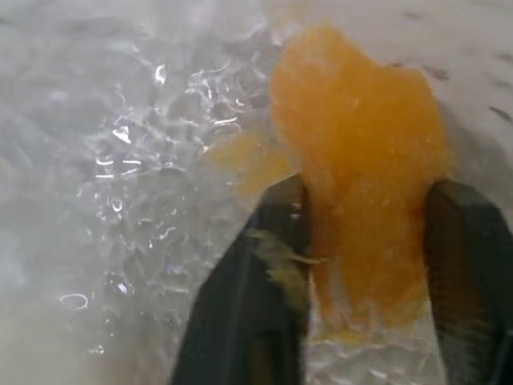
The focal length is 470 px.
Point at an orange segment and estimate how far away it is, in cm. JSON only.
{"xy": [360, 122], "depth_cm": 8.6}
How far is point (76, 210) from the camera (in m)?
0.122
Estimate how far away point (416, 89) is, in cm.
9.0
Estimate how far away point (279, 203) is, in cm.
8.5
